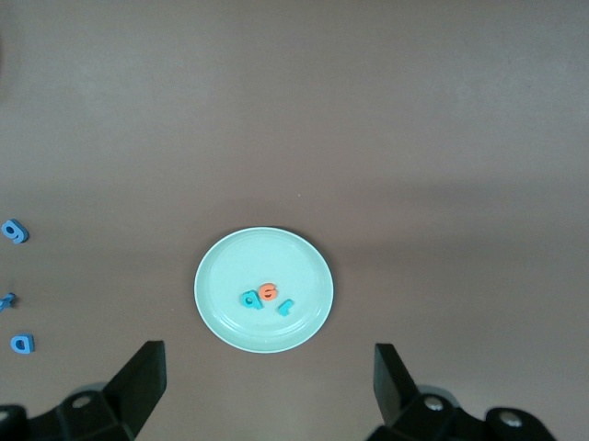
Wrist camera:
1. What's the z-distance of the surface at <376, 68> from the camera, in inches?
About 17.9 inches
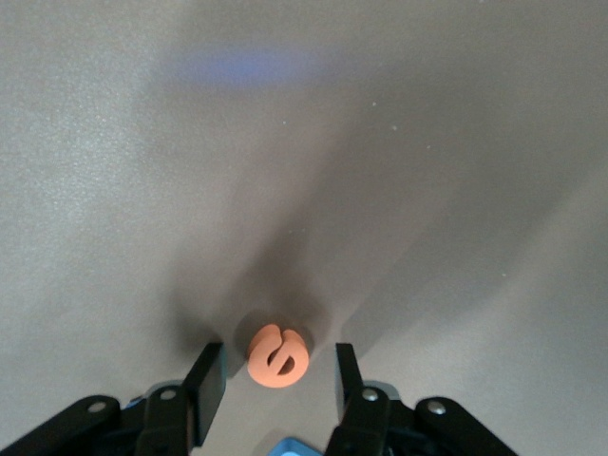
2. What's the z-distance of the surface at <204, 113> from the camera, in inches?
About 4.9 inches
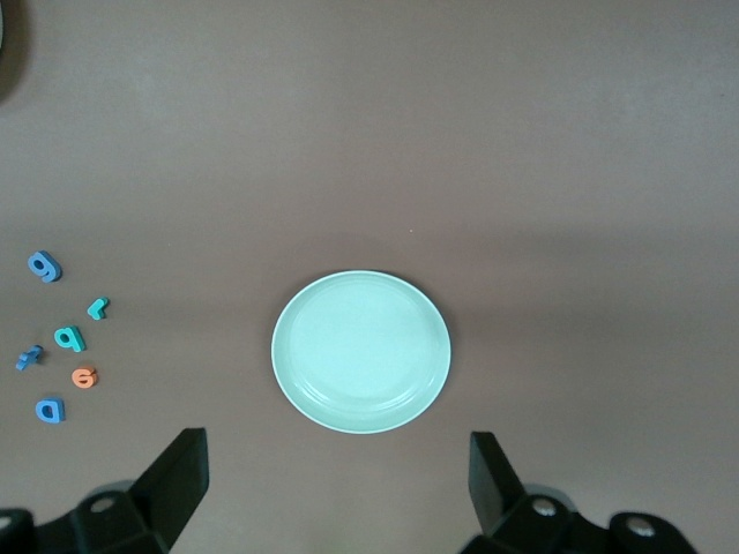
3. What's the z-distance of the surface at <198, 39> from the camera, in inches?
About 17.1 inches
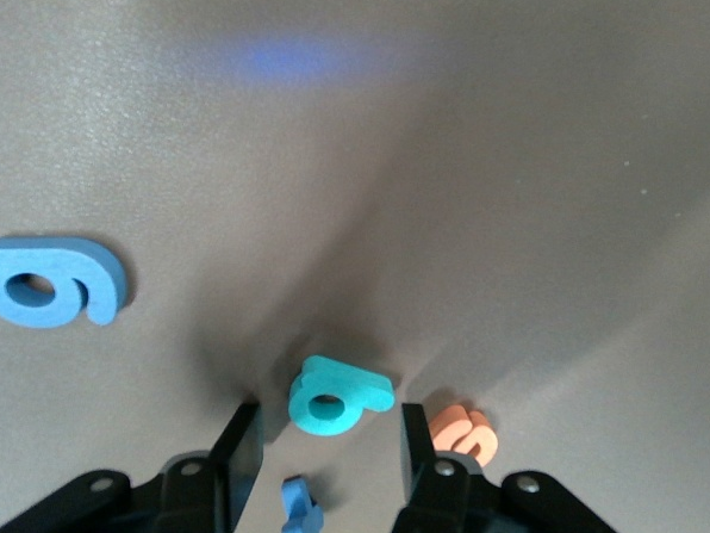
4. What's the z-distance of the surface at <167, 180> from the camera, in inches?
About 4.8 inches
